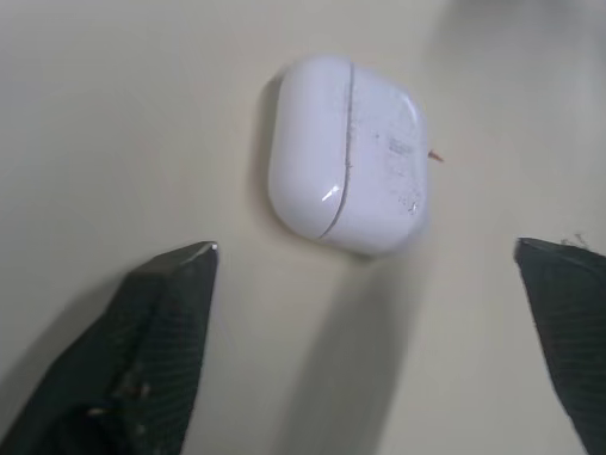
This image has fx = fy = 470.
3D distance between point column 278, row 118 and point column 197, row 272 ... 4.7 cm
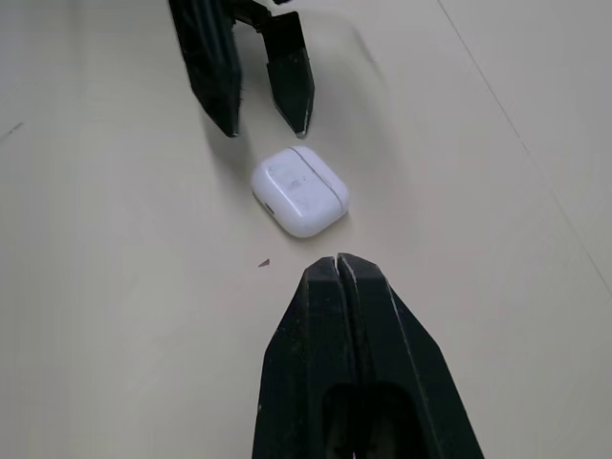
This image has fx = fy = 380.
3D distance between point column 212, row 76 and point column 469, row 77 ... 25.9 cm
